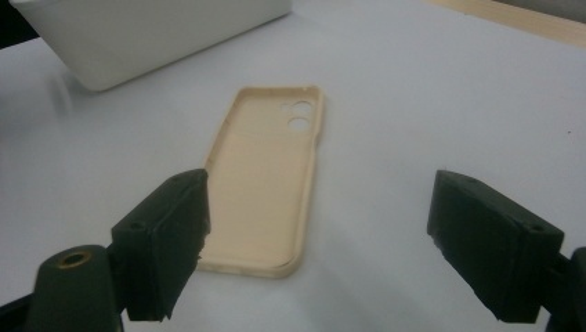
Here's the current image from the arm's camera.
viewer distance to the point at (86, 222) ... 21.1 centimetres
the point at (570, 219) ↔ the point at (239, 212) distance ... 19.7 centimetres
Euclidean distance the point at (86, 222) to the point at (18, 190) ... 8.0 centimetres
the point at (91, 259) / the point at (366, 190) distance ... 16.7 centimetres
